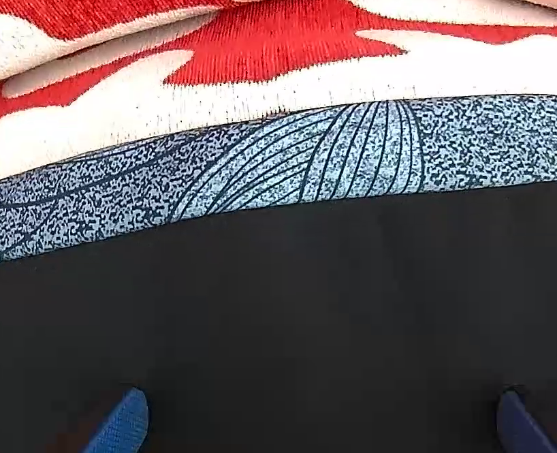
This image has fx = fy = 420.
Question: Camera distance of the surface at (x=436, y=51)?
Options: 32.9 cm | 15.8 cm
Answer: 15.8 cm

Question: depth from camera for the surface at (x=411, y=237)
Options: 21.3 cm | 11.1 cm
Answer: 11.1 cm

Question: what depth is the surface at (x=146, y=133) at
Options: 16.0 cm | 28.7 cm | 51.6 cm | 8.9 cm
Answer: 16.0 cm

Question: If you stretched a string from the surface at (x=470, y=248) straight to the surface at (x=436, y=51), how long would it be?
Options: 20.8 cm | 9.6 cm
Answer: 9.6 cm

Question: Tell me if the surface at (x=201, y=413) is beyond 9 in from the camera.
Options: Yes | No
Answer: No

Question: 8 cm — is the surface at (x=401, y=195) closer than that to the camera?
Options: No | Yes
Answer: No

